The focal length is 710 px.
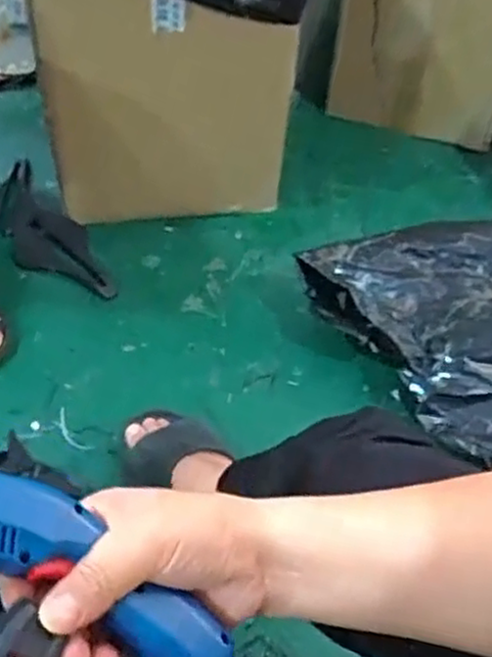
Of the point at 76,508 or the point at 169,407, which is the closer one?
the point at 76,508

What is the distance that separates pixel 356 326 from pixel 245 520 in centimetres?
65.8

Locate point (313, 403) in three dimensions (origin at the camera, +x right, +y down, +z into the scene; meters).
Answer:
(0.086, 0.102, 0.956)

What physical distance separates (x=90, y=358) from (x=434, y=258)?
50.2cm

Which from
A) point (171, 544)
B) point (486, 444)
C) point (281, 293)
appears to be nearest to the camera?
point (171, 544)

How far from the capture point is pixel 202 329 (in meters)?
1.049

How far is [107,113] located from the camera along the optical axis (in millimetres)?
1035

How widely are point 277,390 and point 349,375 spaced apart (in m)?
0.106

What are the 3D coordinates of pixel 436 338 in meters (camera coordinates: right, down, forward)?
(0.242, 0.016, 0.964)

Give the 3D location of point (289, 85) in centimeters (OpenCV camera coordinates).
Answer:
(5.7, -35.4, 109.1)

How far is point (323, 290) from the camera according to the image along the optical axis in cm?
98.0

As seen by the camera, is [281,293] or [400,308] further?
[281,293]

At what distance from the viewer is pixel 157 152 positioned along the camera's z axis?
3.634 feet

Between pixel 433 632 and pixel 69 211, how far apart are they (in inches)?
37.99

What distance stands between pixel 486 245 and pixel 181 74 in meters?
0.489

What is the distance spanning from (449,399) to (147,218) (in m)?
0.578

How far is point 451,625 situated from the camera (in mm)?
348

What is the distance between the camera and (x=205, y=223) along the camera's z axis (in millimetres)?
1190

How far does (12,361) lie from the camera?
96.3 cm

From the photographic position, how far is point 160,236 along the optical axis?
3.823 feet

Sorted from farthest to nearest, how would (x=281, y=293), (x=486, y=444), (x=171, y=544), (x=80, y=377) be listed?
(x=281, y=293)
(x=80, y=377)
(x=486, y=444)
(x=171, y=544)

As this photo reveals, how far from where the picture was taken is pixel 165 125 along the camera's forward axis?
1.072 meters

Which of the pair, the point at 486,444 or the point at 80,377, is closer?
the point at 486,444
